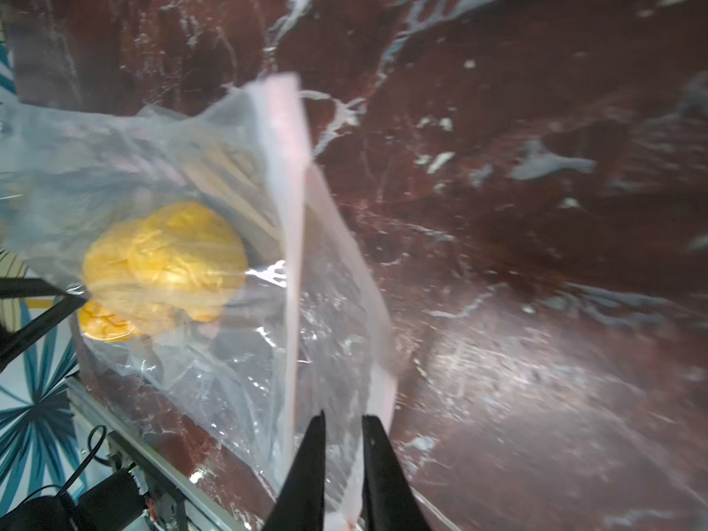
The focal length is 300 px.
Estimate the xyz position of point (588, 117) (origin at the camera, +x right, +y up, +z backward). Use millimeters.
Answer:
(82, 49, -107)

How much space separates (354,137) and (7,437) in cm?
78.4

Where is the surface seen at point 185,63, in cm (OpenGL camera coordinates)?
(-12.2, 13.7, -20.9)

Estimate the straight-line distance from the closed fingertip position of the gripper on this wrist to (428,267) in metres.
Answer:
0.08

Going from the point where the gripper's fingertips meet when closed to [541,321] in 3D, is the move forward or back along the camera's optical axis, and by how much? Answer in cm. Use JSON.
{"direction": "forward", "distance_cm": 3.2}

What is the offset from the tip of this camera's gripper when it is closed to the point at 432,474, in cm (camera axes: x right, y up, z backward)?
(4.7, -5.8, -7.3)

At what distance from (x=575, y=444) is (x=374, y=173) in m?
0.14

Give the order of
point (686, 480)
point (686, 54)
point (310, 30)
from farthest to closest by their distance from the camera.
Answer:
point (310, 30) → point (686, 480) → point (686, 54)

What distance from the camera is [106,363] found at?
0.42m

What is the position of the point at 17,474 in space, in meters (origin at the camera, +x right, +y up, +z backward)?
(-0.611, -0.355, -0.519)

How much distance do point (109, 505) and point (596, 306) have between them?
0.53 meters

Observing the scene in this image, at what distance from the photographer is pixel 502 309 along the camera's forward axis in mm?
134

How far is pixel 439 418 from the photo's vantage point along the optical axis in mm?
160

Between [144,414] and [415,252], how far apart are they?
0.42 m

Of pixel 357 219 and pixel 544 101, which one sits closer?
pixel 544 101

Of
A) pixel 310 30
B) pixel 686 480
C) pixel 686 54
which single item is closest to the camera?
pixel 686 54

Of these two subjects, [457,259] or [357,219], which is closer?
[457,259]

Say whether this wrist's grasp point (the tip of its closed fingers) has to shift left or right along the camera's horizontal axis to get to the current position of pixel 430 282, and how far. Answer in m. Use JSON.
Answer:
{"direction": "right", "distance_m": 0.041}

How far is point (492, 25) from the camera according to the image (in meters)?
0.12

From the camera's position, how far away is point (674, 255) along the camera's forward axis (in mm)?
104

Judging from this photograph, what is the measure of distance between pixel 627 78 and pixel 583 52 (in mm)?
16

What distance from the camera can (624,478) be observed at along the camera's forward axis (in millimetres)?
123

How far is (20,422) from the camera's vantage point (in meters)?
0.51

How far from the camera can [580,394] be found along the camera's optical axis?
0.411 feet

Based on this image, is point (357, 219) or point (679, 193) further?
point (357, 219)

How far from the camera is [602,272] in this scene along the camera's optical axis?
0.375ft

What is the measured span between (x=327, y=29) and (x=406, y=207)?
9.4 centimetres
